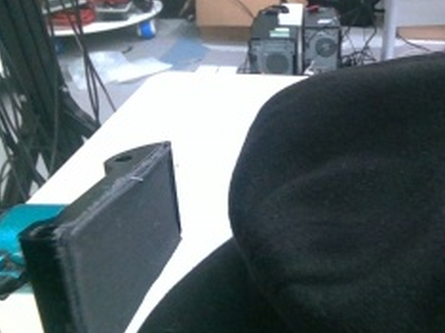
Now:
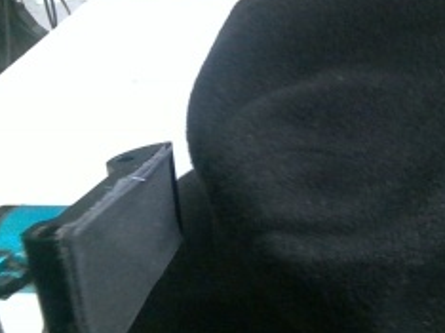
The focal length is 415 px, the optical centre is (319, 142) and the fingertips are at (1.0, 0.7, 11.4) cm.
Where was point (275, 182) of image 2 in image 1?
[294, 248]
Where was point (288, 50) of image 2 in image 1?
[303, 146]
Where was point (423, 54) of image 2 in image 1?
[409, 140]
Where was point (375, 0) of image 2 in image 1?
[368, 103]
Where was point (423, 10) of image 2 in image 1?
[406, 107]
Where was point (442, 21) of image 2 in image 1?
[423, 114]
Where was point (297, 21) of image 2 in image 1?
[309, 124]
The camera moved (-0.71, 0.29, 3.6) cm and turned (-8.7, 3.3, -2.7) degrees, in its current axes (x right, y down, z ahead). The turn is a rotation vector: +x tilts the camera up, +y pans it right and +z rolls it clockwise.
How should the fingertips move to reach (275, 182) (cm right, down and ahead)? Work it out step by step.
In image 1: (294, 248)
Lens distortion: small
Without the rotation = (294, 248) rotated by (8.7, -3.3, 2.7) degrees = (267, 181)
Shift in x = 267 - 275 = -8 px, too small to triangulate
Depth by eye ≈ 10.0 cm
Right of the camera = (x - centre x) · depth / focal length = (275 - 319) · 10.0 / 415 = -1.1 cm
Down from the camera = (y - centre y) · depth / focal length = (182 - 142) · 10.0 / 415 = 1.0 cm
From the fingertips = (right, down, depth) - fingertips = (-1.1, 1.0, 10.0) - (1.0, 0.7, 11.4) = (-2.1, 0.3, -1.4) cm
If I closed now, would that point be between the fingertips? maybe
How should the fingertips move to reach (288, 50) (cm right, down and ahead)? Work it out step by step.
In image 1: (303, 146)
Lens distortion: small
Without the rotation = (303, 146) rotated by (8.7, -3.3, 2.7) degrees = (280, 81)
Shift in y = 81 - 50 = 31 px
Pixels from centre = 81 - 142 = -61 px
Depth = (focal length · move down - pixels from centre · move ahead) / shift = (415 · 0.29 - (-61) · 3.6) / 31 = (120.35 - (-219.6)) / 31 = 339.95 / 31 = 11.0 cm
Right of the camera = (x - centre x) · depth / focal length = (288 - 319) · 11.0 / 415 = -0.8 cm
Down from the camera = (y - centre y) · depth / focal length = (50 - 142) · 11.0 / 415 = -2.4 cm
From the fingertips = (right, down, depth) - fingertips = (-0.8, -2.4, 11.0) - (1.0, 0.7, 11.4) = (-1.8, -3.1, -0.4) cm
If I closed now, would that point be between the fingertips? no
